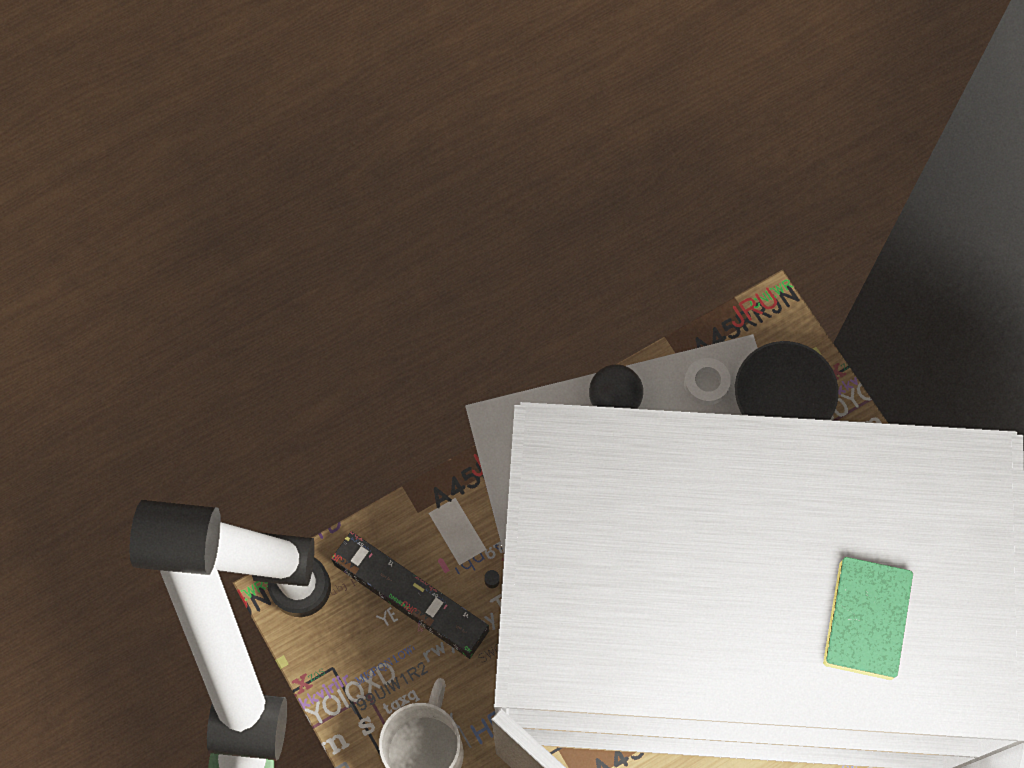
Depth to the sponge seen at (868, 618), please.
1.72 metres.
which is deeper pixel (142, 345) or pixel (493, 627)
Pixel (142, 345).
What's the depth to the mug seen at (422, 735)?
2.04 metres.
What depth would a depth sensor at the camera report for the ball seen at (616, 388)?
2.10 metres.
